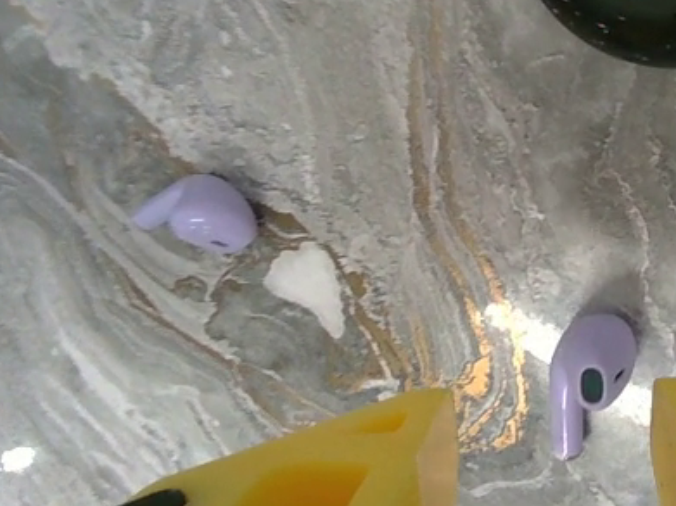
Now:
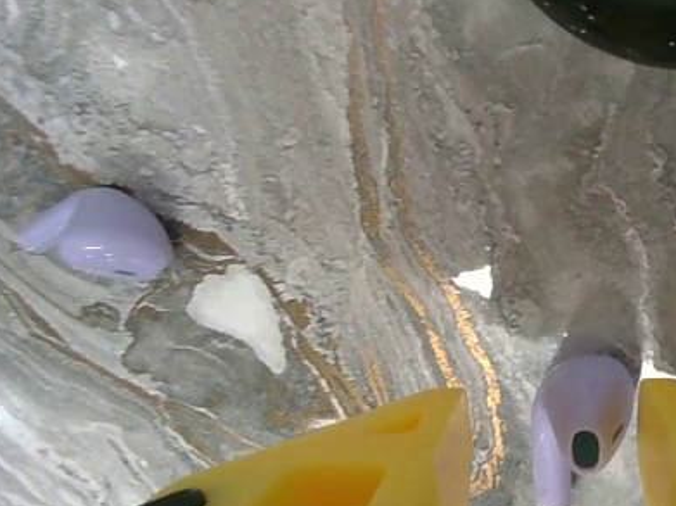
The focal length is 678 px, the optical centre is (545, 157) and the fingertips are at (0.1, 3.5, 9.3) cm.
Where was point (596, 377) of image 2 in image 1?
[604, 336]
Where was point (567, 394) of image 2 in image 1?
[580, 352]
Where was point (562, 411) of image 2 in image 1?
[575, 367]
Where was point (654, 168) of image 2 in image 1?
[652, 156]
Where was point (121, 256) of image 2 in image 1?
[217, 230]
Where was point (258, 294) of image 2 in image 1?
[324, 267]
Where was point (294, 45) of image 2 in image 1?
[367, 57]
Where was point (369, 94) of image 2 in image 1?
[425, 96]
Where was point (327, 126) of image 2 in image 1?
[390, 123]
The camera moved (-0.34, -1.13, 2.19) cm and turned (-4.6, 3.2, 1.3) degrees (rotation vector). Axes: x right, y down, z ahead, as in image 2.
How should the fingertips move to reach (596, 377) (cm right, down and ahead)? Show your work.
In image 1: (604, 336)
Lens distortion: small
Without the rotation = (604, 336) rotated by (4.6, -3.2, -1.3) degrees = (569, 277)
Parallax in y = 277 - 377 = -100 px
Pixels from centre = 277 - 157 = 120 px
Depth = (focal length * move down - pixels from centre * move ahead) / parallax = (678 * (-1.13) - 120 * 2.19) / (-100) = (-766.14 - 262.8) / (-100) = -1028.94 / (-100) = 10.3 cm
Right of the camera = (x - centre x) * depth / focal length = (596 - 545) * 10.3 / 678 = 0.8 cm
Down from the camera = (y - centre y) * depth / focal length = (377 - 157) * 10.3 / 678 = 3.3 cm
From the fingertips = (right, down, depth) - fingertips = (0.8, 3.3, 10.3) - (0.1, 3.5, 9.3) = (0.7, -0.2, 1.0) cm
Between the fingers? maybe
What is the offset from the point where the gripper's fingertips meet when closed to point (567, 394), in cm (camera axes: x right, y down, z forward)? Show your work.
In image 1: (580, 352)
Lens distortion: small
Without the rotation = (580, 352) rotated by (4.6, -3.2, -1.3) degrees = (545, 294)
Parallax in y = 294 - 394 = -100 px
Pixels from centre = 294 - 157 = 137 px
Depth = (focal length * move down - pixels from centre * move ahead) / parallax = (678 * (-1.13) - 137 * 2.19) / (-100) = (-766.14 - 300.03) / (-100) = -1066.17 / (-100) = 10.7 cm
Right of the camera = (x - centre x) * depth / focal length = (567 - 545) * 10.7 / 678 = 0.3 cm
Down from the camera = (y - centre y) * depth / focal length = (394 - 157) * 10.7 / 678 = 3.7 cm
From the fingertips = (right, down, depth) - fingertips = (0.3, 3.7, 10.7) - (0.1, 3.5, 9.3) = (0.2, 0.2, 1.4) cm
Between the fingers? maybe
